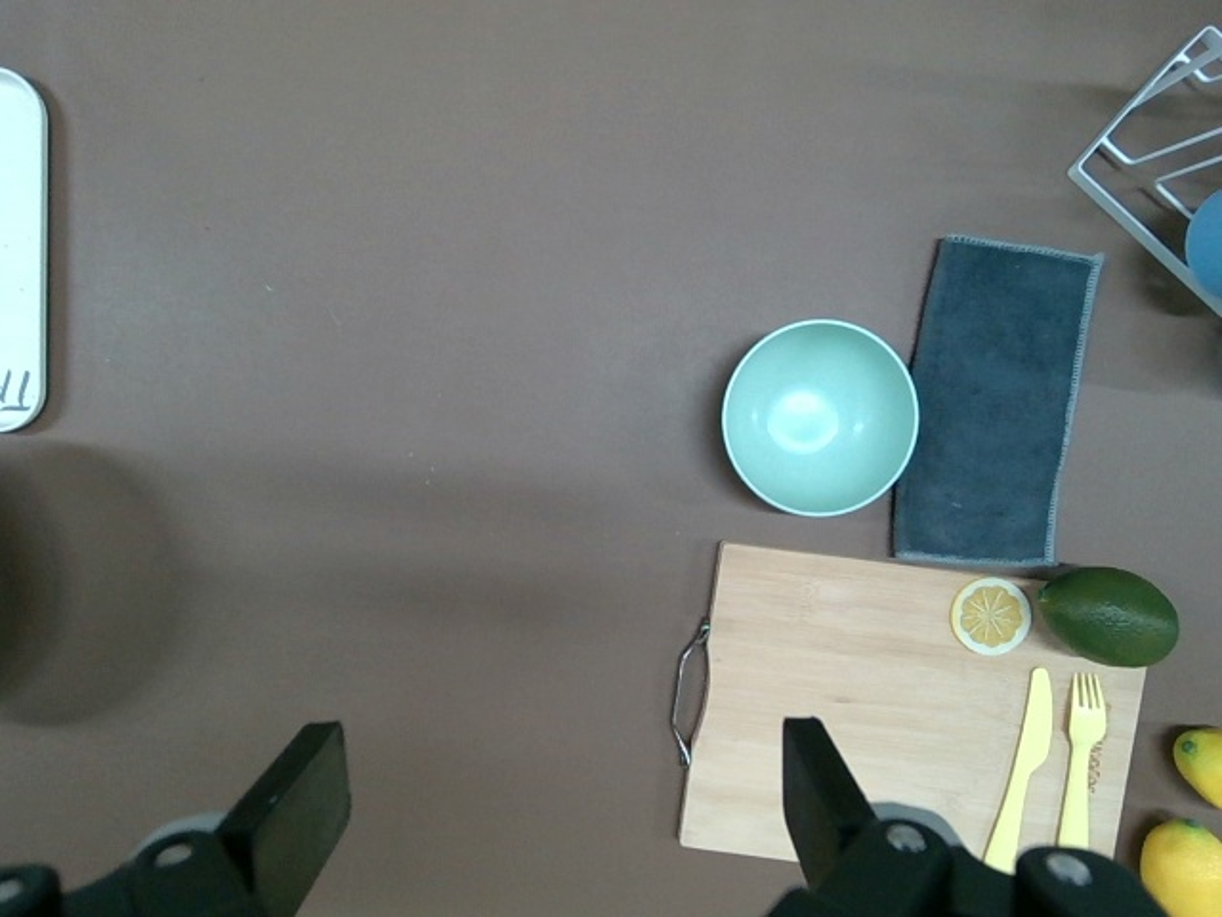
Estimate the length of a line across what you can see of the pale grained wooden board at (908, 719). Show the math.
Real span: about 32.4 cm
Edges: (706, 694), (1131, 748)
Span in pixels = sqrt((1131 - 706)^2 + (748 - 694)^2) = 428 px
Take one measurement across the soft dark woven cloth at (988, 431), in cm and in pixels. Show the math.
Real span: about 23.6 cm
Edges: (968, 562), (1017, 245)
Span in pixels = sqrt((1017 - 968)^2 + (562 - 245)^2) = 321 px
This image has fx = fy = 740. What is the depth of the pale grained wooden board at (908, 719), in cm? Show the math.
Distance = focal length * real span / span in pixels = 740 * 32.4 / 428 = 56.0 cm
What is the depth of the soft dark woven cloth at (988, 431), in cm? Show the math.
Distance = focal length * real span / span in pixels = 740 * 23.6 / 321 = 54.4 cm
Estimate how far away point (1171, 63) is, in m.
0.516
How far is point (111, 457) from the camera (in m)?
0.557
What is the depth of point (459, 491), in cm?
55.5
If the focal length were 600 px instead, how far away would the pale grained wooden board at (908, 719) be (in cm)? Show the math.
Distance = focal length * real span / span in pixels = 600 * 32.4 / 428 = 45.4 cm
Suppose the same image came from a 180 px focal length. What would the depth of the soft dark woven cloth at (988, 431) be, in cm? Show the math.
Distance = focal length * real span / span in pixels = 180 * 23.6 / 321 = 13.2 cm
